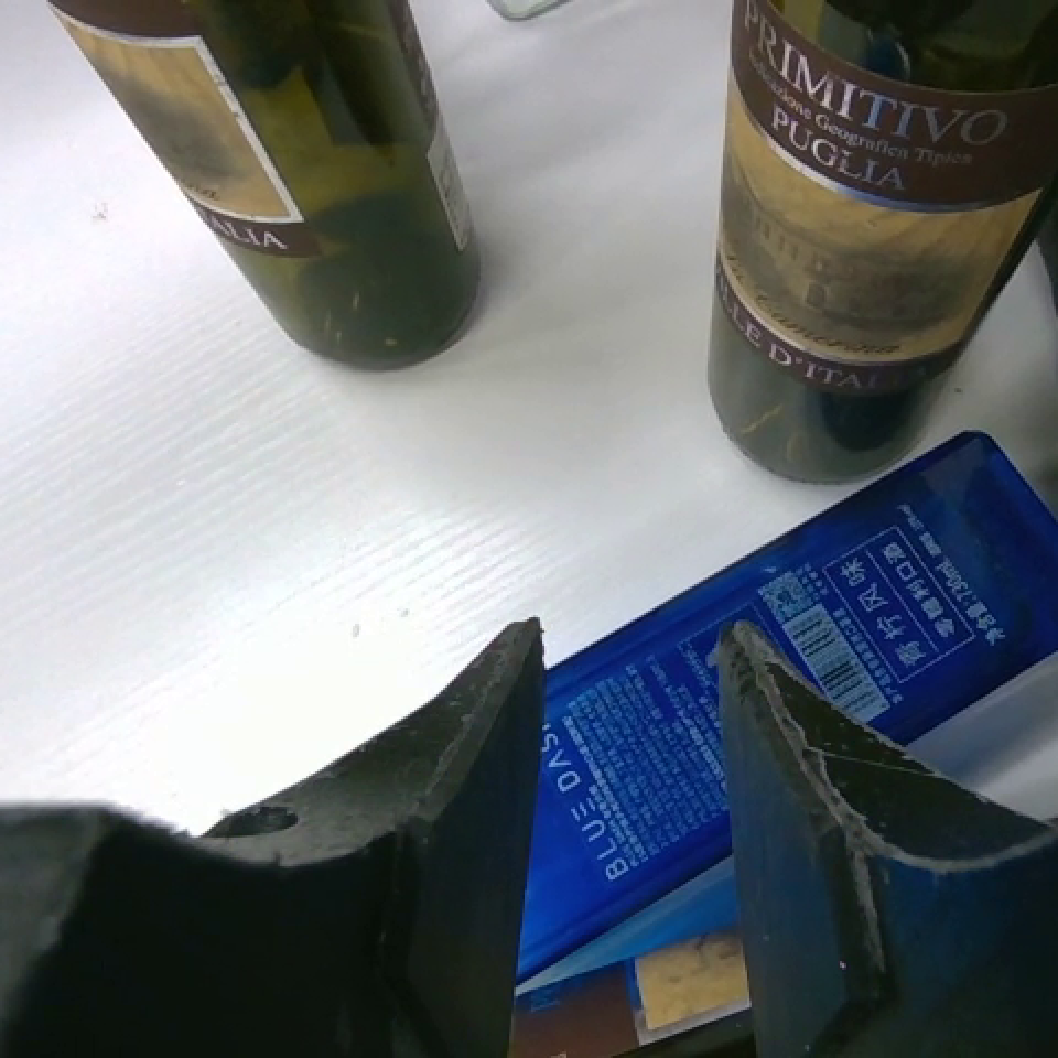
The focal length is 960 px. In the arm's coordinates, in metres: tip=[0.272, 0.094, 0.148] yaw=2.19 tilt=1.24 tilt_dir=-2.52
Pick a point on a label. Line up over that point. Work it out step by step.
Label: pixel (173, 87)
Spot straight below the gripper: (635, 723)
Gap right in the image ≈ -0.098 m
Gap up in the image ≈ 0.124 m
Image right, in the arm's axes = (cos(yaw), sin(yaw)) = (cos(2.19), sin(2.19)) = (-0.580, 0.814)
Image up, in the arm's axes = (-sin(yaw), cos(yaw)) = (-0.814, -0.580)
Move = gap right × image right + gap up × image up = -0.098 × (-0.580, 0.814) + 0.124 × (-0.814, -0.580) = (-0.044, -0.152) m
Target = tip + move = (0.272, 0.094) + (-0.044, -0.152) = (0.228, -0.058) m
Distance to move = √((-0.044)² + (-0.152)²) = 0.158 m
Lined up before moving (within 0.02 m)? 0.158 ≥ 0.02, so no
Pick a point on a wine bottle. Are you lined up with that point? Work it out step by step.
Wine bottle: pixel (913, 104)
Spot straight below the gripper: (635, 723)
Gap right in the image ≈ 0.046 m
Gap up in the image ≈ 0.082 m
Image right, in the arm's axes = (cos(yaw), sin(yaw)) = (cos(2.19), sin(2.19)) = (-0.580, 0.814)
Image up, in the arm's axes = (-sin(yaw), cos(yaw)) = (-0.814, -0.580)
Move = gap right × image right + gap up × image up = 0.046 × (-0.580, 0.814) + 0.082 × (-0.814, -0.580) = (-0.093, -0.010) m
Target = tip + move = (0.272, 0.094) + (-0.093, -0.010) = (0.179, 0.084) m
Distance to move = √((-0.093)² + (-0.010)²) = 0.094 m
Lined up (within 0.02 m)? 0.094 ≥ 0.02, so no
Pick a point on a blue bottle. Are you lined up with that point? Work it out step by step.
Blue bottle: pixel (926, 589)
Spot straight below the gripper: (635, 723)
Gap right in the image ≈ 0.072 m
Gap up in the image ≈ 0.032 m
Image right, in the arm's axes = (cos(yaw), sin(yaw)) = (cos(2.19), sin(2.19)) = (-0.580, 0.814)
Image up, in the arm's axes = (-sin(yaw), cos(yaw)) = (-0.814, -0.580)
Move = gap right × image right + gap up × image up = 0.072 × (-0.580, 0.814) + 0.032 × (-0.814, -0.580) = (-0.068, 0.040) m
Target = tip + move = (0.272, 0.094) + (-0.068, 0.040) = (0.204, 0.134) m
Distance to move = √((-0.068)² + 0.040²) = 0.079 m
Lined up (within 0.02 m)? 0.079 ≥ 0.02, so no
